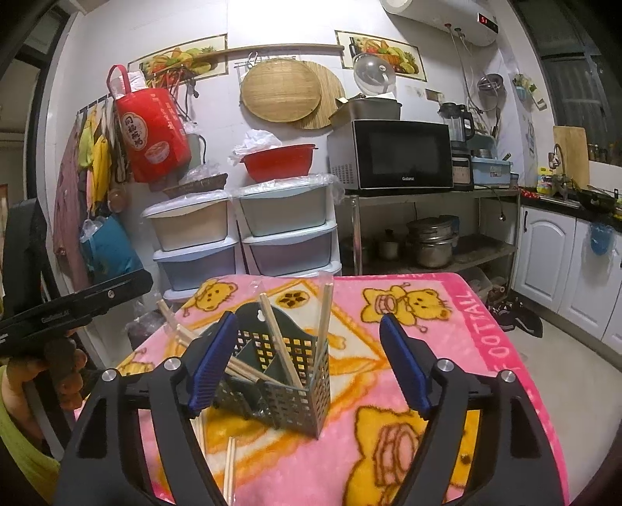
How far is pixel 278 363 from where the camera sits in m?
0.27

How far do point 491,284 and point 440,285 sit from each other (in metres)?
0.81

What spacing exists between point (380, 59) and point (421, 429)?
1.49 m

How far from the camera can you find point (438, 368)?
7.2 centimetres

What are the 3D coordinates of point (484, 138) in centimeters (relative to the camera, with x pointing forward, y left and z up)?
(101.7, -106.4, 71.0)

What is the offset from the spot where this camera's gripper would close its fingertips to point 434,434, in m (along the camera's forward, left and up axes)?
(-0.083, -0.034, -0.014)

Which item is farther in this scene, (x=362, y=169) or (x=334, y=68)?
(x=334, y=68)

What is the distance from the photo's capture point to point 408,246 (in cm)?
107.9

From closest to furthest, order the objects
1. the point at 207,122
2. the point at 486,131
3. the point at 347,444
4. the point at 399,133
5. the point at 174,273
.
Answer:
the point at 347,444 → the point at 399,133 → the point at 174,273 → the point at 207,122 → the point at 486,131

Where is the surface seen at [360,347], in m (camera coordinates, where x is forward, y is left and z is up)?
(0.407, -0.095, -0.167)

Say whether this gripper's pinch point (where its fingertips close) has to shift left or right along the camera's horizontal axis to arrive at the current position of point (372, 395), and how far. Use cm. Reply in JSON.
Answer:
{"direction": "right", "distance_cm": 9.2}

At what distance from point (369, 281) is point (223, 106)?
1003 mm

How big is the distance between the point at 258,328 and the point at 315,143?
100.3cm

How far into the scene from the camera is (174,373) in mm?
69

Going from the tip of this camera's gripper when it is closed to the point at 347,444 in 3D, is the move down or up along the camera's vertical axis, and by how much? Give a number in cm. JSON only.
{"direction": "down", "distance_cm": 19.9}

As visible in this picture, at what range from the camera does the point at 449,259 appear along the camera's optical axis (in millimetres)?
973

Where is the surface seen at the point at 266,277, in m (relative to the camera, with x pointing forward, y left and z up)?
(0.769, 0.137, -0.070)

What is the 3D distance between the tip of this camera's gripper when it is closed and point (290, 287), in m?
0.56

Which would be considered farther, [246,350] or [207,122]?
[207,122]

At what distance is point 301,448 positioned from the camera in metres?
0.23

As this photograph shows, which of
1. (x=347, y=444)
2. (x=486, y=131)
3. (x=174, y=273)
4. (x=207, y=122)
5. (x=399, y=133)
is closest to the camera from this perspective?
(x=347, y=444)

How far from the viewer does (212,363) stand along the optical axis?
86 millimetres

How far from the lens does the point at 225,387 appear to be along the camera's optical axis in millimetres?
261

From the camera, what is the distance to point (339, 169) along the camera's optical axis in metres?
0.95

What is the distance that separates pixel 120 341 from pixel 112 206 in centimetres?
83.3

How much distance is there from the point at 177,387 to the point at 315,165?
1141 millimetres

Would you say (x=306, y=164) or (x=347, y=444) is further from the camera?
(x=306, y=164)
